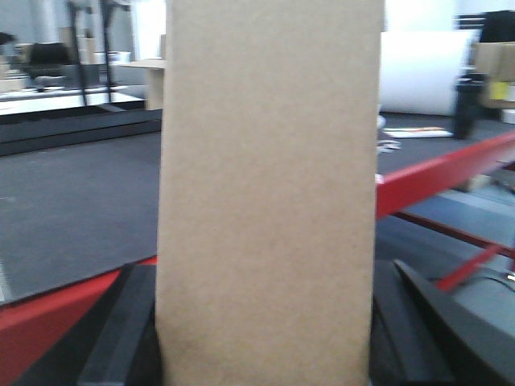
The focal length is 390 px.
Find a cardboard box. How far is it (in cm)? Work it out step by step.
Position in the image: (270, 184)
Edge pixels: (160, 188), (374, 197)
Apparent span = √((374 - 160)² + (197 - 188)²) = 214 px
Real span ≈ 5.0 cm
Distance = focal length · real span / apparent span = 390 · 5.0 / 214 = 9.1 cm
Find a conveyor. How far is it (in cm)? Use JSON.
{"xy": [73, 201], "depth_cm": 86.1}
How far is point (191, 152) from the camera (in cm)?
9.1
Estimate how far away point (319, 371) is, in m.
0.09
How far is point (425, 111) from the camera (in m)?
1.93
